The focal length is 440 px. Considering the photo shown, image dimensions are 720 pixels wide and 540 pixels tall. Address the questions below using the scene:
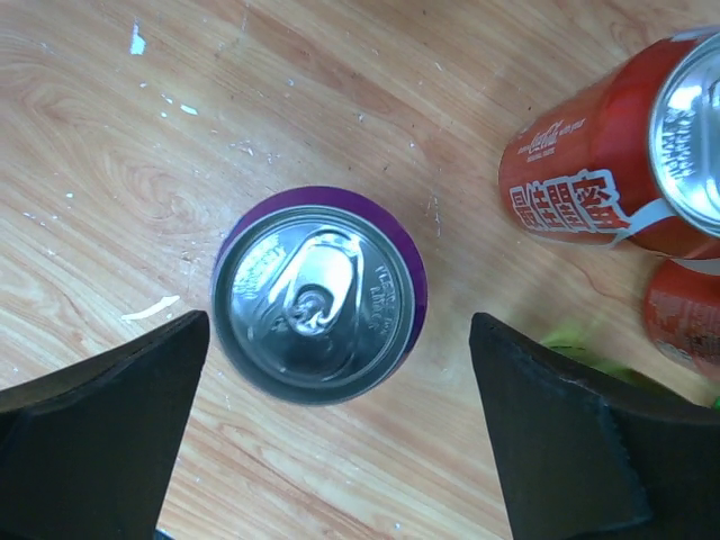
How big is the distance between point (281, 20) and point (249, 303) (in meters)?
0.16

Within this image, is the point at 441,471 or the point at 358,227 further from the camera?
the point at 441,471

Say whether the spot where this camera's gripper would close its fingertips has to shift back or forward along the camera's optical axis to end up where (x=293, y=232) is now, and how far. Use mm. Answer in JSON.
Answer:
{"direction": "back", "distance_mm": 25}

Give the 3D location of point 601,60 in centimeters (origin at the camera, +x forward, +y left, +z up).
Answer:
(21.3, -12.0, 10.2)

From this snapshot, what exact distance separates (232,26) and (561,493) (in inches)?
9.23

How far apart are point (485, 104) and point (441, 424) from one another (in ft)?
0.55

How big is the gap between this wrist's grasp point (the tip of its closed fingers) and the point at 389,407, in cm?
10.6

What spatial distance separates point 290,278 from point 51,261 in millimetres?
180

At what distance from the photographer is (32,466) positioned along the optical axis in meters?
0.07

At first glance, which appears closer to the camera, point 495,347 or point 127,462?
point 127,462

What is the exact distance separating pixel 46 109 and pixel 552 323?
11.24 inches

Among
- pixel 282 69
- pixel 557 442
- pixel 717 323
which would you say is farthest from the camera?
pixel 282 69

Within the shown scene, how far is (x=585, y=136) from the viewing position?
5.10 inches

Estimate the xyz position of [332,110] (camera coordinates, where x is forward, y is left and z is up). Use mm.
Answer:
(220, 12, 79)

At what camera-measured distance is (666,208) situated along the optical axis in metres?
0.11

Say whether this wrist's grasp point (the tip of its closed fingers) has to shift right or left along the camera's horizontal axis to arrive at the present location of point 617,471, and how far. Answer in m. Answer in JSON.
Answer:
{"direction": "right", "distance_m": 0.047}

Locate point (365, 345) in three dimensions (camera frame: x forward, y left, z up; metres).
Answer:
(0.128, -0.002, -0.023)

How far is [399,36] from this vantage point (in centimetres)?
21.5

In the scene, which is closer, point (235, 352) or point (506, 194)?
point (235, 352)

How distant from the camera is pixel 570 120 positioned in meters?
0.14

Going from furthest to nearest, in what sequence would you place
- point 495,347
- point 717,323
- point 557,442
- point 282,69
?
point 282,69 > point 717,323 > point 495,347 > point 557,442

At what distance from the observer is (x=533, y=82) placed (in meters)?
0.21

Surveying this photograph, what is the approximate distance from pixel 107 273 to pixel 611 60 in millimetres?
280

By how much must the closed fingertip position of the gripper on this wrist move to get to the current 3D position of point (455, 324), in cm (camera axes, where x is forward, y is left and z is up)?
(8.1, -5.8, -1.1)

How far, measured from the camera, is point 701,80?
10.5 cm

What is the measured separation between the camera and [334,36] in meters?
0.22

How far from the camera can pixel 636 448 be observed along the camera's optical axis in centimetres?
6.3
